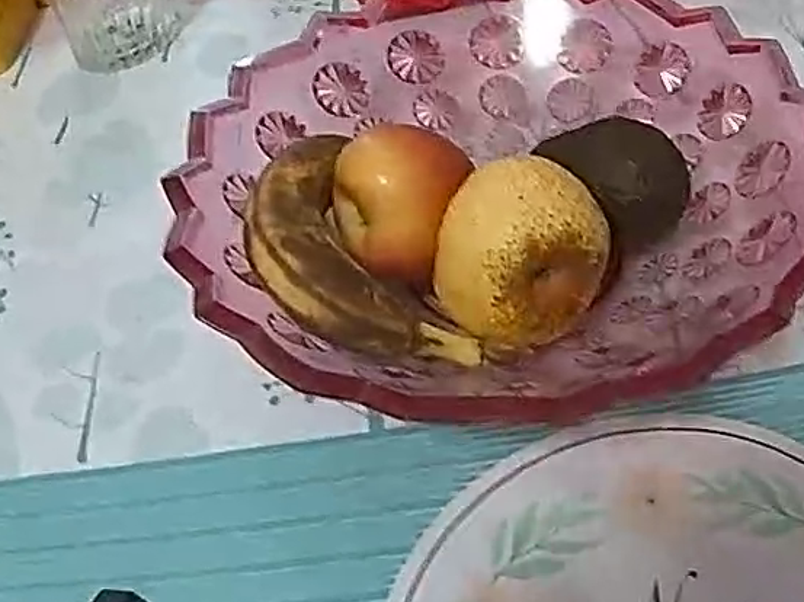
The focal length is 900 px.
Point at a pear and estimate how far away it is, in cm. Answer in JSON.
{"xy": [522, 252], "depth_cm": 31.2}
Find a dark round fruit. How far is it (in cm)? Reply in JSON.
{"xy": [621, 179], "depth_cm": 34.8}
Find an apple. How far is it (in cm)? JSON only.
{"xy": [396, 201], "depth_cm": 33.9}
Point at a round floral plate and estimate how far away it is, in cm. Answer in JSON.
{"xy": [570, 528], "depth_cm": 31.7}
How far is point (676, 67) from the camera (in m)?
0.41
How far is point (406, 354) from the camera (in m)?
0.32
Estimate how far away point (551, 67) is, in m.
0.43
